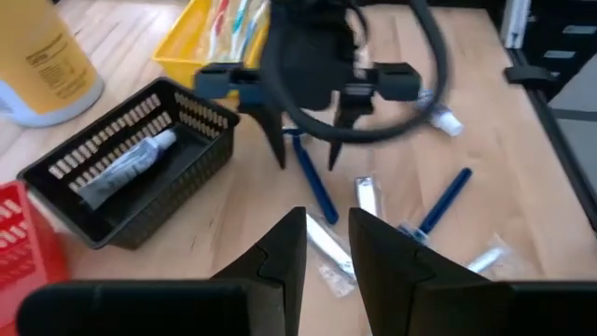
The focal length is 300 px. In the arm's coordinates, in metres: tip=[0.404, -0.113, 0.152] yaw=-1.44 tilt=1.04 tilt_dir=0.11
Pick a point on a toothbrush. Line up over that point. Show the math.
Toothbrush: at (237, 26)
Where the gripper would land: (310, 324)
Error right in the picture ≈ -0.088 m
Error up in the picture ≈ 0.328 m
Picture right, in the arm's axes = (cos(yaw), sin(yaw)) = (cos(-1.44), sin(-1.44)) = (0.130, -0.991)
Picture up, in the arm's axes = (-sin(yaw), cos(yaw)) = (0.991, 0.130)
Move = error right * picture right + error up * picture up = -0.088 * (0.130, -0.991) + 0.328 * (0.991, 0.130) = (0.314, 0.130) m
Goal = tip + move = (0.404, -0.113) + (0.314, 0.130) = (0.718, 0.017) m
Length of the move = sqrt(0.314^2 + 0.130^2) = 0.340 m
Lined up before moving (within 0.02 m)? 0.340 >= 0.02, so no
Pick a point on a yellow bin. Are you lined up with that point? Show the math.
Yellow bin: at (174, 57)
Where the gripper would land: (310, 324)
Error right in the picture ≈ -0.157 m
Error up in the picture ≈ 0.277 m
Picture right, in the arm's axes = (cos(yaw), sin(yaw)) = (cos(-1.44), sin(-1.44)) = (0.130, -0.991)
Picture up, in the arm's axes = (-sin(yaw), cos(yaw)) = (0.991, 0.130)
Move = error right * picture right + error up * picture up = -0.157 * (0.130, -0.991) + 0.277 * (0.991, 0.130) = (0.254, 0.192) m
Goal = tip + move = (0.404, -0.113) + (0.254, 0.192) = (0.658, 0.079) m
Length of the move = sqrt(0.254^2 + 0.192^2) = 0.318 m
Lined up (within 0.02 m)? 0.318 >= 0.02, so no
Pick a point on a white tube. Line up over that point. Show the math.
White tube: at (135, 161)
Where the gripper would land: (310, 324)
Error right in the picture ≈ -0.162 m
Error up in the picture ≈ 0.131 m
Picture right, in the arm's axes = (cos(yaw), sin(yaw)) = (cos(-1.44), sin(-1.44)) = (0.130, -0.991)
Picture up, in the arm's axes = (-sin(yaw), cos(yaw)) = (0.991, 0.130)
Move = error right * picture right + error up * picture up = -0.162 * (0.130, -0.991) + 0.131 * (0.991, 0.130) = (0.109, 0.178) m
Goal = tip + move = (0.404, -0.113) + (0.109, 0.178) = (0.513, 0.065) m
Length of the move = sqrt(0.109^2 + 0.178^2) = 0.209 m
Lined up before moving (within 0.02 m)? 0.209 >= 0.02, so no
